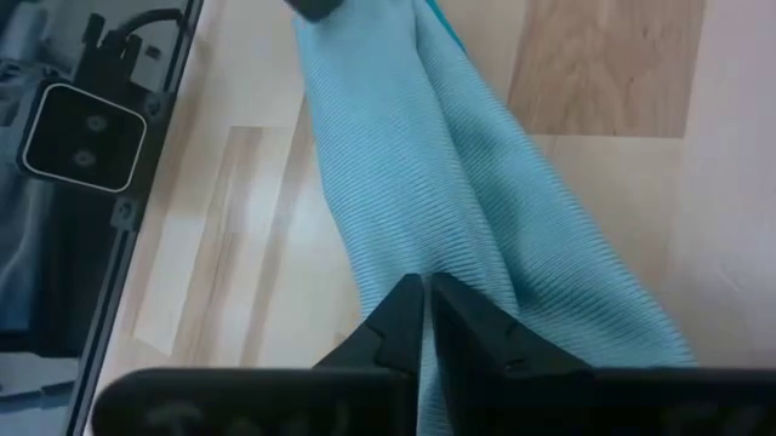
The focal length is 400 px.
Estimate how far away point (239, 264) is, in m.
0.166
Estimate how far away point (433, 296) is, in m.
0.100
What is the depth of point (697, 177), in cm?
9.4
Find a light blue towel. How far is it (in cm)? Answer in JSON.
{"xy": [454, 204], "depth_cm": 10.5}
